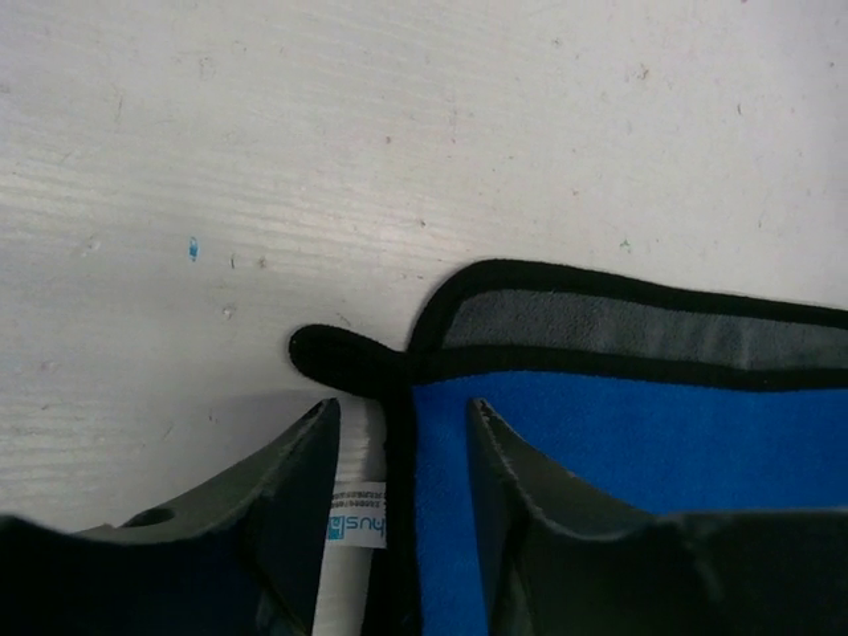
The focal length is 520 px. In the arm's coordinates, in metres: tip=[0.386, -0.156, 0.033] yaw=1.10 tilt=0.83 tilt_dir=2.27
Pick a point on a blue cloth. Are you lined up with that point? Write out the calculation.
Blue cloth: pixel (667, 447)
Spot straight below the gripper: (380, 392)
Offset right in the picture ≈ 0.125 m
Offset up in the picture ≈ -0.034 m
Picture right, in the arm's axes = (cos(yaw), sin(yaw)) = (cos(1.10), sin(1.10)) = (0.454, 0.891)
Picture up, in the arm's axes = (-sin(yaw), cos(yaw)) = (-0.891, 0.454)
Move = offset right × picture right + offset up × picture up = 0.125 × (0.454, 0.891) + (-0.034) × (-0.891, 0.454) = (0.087, 0.096) m
Goal = tip + move = (0.386, -0.156) + (0.087, 0.096) = (0.473, -0.060) m
Distance to move = √(0.087² + 0.096²) = 0.130 m
Lined up (within 0.02 m)? 0.130 ≥ 0.02, so no
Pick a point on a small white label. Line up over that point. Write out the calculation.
Small white label: pixel (358, 513)
Spot straight below the gripper: (380, 392)
Offset right in the picture ≈ -0.007 m
Offset up in the picture ≈ -0.042 m
Picture right, in the arm's axes = (cos(yaw), sin(yaw)) = (cos(1.10), sin(1.10)) = (0.454, 0.891)
Picture up, in the arm's axes = (-sin(yaw), cos(yaw)) = (-0.891, 0.454)
Move = offset right × picture right + offset up × picture up = -0.007 × (0.454, 0.891) + (-0.042) × (-0.891, 0.454) = (0.034, -0.025) m
Goal = tip + move = (0.386, -0.156) + (0.034, -0.025) = (0.420, -0.181) m
Distance to move = √(0.034² + (-0.025)²) = 0.042 m
Lined up already (within 0.02 m)? 0.042 ≥ 0.02, so no
